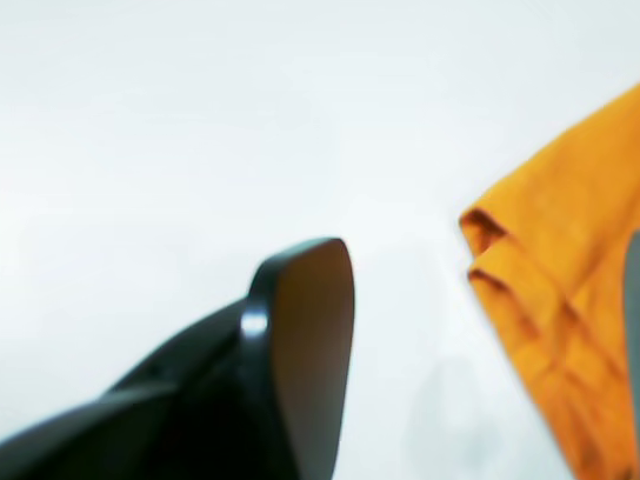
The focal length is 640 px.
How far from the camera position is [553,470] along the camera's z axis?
232 millimetres

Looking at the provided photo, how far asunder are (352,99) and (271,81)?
0.101 feet

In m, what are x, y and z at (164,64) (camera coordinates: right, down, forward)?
(-0.054, -0.064, 0.270)

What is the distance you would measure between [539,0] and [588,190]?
0.279 ft

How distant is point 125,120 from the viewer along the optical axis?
26.6 centimetres

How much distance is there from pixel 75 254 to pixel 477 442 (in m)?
0.160

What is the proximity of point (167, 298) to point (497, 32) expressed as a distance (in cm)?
16.6

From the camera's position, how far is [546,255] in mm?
242

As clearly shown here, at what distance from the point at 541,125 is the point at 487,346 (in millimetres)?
95

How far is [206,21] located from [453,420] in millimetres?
178

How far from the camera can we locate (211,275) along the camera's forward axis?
10.02 inches

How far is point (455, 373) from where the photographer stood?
0.794 feet

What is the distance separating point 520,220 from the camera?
0.806ft

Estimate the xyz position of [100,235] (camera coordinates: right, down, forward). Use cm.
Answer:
(-7.4, 0.0, 25.9)

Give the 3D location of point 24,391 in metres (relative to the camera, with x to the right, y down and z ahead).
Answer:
(-0.097, 0.053, 0.250)

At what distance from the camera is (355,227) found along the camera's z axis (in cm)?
25.4

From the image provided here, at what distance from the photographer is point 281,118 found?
0.867 ft

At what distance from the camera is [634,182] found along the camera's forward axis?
0.243m
